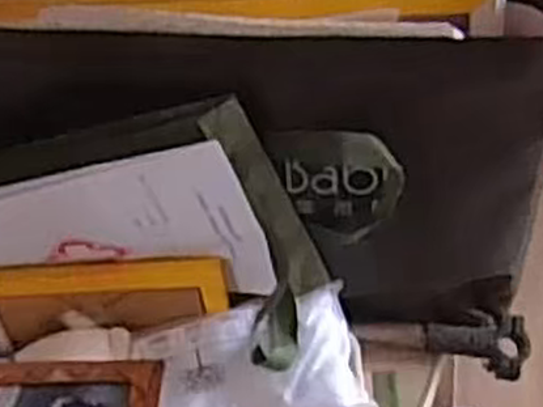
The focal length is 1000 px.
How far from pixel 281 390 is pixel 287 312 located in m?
0.06

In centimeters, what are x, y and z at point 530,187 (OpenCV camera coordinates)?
(20.3, -1.2, 77.2)

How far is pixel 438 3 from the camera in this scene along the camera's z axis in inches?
28.64

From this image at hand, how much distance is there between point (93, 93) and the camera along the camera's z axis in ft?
2.46

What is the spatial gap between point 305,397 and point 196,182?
193 millimetres

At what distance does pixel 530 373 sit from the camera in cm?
110.1

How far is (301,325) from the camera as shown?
80.8cm

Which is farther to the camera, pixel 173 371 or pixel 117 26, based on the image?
pixel 173 371

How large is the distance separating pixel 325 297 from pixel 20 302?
0.25 metres

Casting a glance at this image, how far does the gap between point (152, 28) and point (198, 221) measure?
14.3cm

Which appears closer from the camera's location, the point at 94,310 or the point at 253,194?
the point at 253,194

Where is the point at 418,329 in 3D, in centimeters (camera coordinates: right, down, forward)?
(13.2, 11.3, 88.9)

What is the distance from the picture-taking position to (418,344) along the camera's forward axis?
884mm

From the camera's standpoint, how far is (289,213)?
0.77 metres

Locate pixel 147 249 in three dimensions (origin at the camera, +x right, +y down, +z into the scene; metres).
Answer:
(-0.094, 0.035, 0.764)

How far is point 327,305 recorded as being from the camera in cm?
81.3

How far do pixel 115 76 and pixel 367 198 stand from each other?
0.681 feet

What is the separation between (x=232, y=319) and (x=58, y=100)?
22.0 cm

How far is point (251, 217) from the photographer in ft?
2.45

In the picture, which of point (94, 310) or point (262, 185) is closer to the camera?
point (262, 185)

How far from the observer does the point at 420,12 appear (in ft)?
2.41
